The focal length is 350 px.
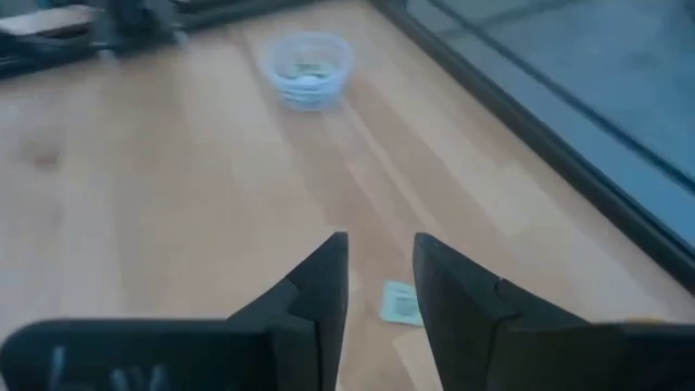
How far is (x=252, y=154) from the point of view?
39.3 cm

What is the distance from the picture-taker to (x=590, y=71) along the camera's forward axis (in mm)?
2021

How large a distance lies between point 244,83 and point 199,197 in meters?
0.191

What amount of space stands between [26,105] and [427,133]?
0.514 metres

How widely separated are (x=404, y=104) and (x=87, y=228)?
0.369 meters

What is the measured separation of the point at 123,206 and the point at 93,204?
0.032 metres

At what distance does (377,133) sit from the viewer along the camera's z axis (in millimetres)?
410

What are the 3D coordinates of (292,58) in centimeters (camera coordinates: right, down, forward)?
(-6.9, -17.3, 44.7)

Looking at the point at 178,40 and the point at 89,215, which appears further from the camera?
the point at 178,40

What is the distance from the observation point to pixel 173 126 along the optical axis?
1.392ft

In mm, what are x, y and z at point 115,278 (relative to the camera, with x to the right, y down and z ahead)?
(-203, 74, 307)

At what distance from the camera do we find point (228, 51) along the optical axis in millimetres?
521

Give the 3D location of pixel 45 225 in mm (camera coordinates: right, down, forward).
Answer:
(-295, 30, 341)

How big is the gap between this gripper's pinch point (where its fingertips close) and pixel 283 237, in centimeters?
23.1

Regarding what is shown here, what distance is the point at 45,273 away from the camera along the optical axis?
31.1 centimetres

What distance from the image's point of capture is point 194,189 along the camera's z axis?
0.364 meters

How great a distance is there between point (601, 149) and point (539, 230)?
5.398ft

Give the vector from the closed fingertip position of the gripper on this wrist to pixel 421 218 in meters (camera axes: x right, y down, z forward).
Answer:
(0.061, 0.005, 0.229)

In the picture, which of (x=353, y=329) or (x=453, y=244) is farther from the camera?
(x=453, y=244)

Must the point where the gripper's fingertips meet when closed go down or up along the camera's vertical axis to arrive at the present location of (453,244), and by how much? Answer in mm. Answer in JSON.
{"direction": "down", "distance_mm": 27}

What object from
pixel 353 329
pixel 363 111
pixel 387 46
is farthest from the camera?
pixel 387 46

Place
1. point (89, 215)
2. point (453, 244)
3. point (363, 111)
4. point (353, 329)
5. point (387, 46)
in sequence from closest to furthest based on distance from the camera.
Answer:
point (353, 329) → point (453, 244) → point (89, 215) → point (363, 111) → point (387, 46)

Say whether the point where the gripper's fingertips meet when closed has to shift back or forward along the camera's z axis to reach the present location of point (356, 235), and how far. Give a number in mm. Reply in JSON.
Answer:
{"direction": "forward", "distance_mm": 219}

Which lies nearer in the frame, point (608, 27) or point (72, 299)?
point (72, 299)

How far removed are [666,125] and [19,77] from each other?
2.383 meters

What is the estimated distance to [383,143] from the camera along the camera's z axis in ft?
1.312

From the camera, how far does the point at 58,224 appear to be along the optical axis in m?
0.342
